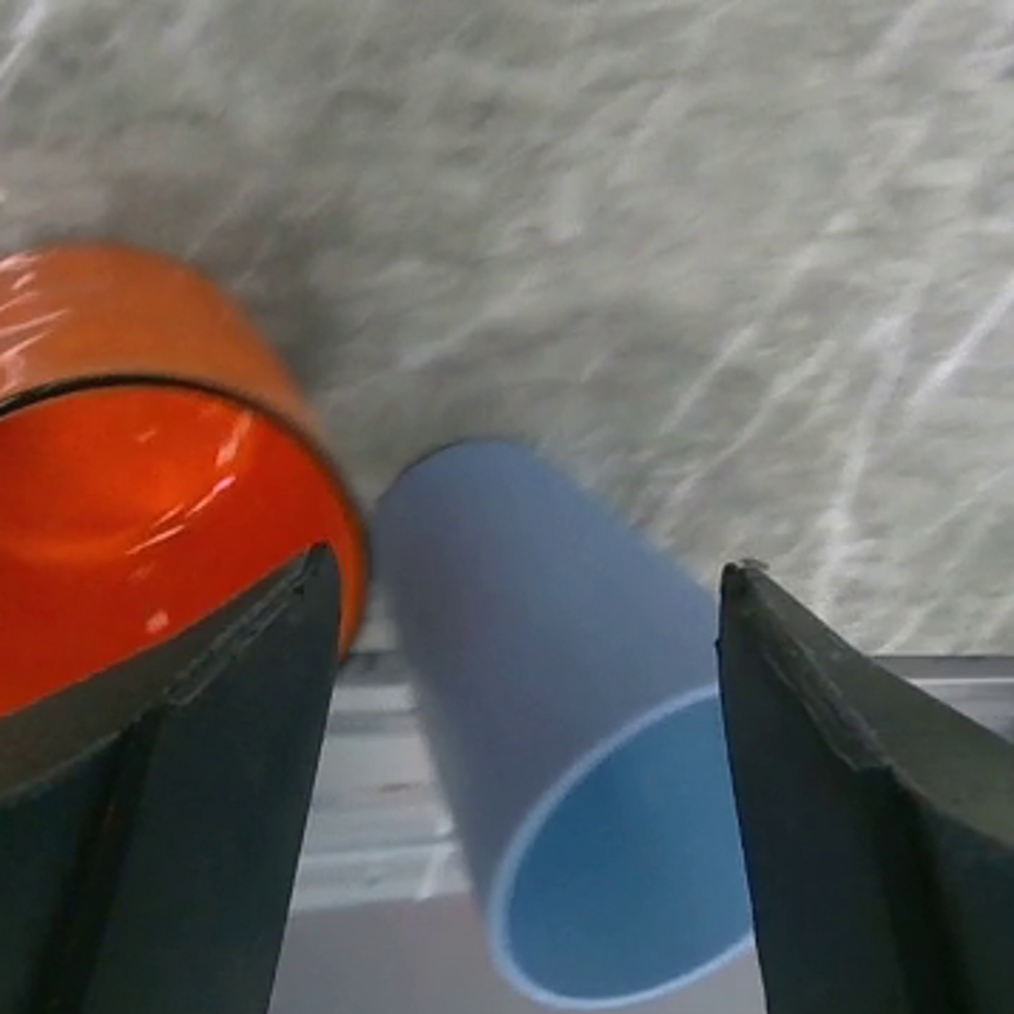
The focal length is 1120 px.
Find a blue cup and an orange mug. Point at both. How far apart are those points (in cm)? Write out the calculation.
Blue cup: at (560, 640), depth ≈ 22.3 cm
Orange mug: at (100, 458), depth ≈ 26.0 cm
Gap in the image plane ≈ 11.4 cm
Depth gap = 26.0 - 22.3 = 3.7 cm
Total distance = √(gap in the image plane² + depth gap²) = √(11.4² + 3.7²) = 12.0 cm
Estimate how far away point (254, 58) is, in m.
0.24
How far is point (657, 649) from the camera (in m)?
0.21
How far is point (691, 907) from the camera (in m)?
0.25
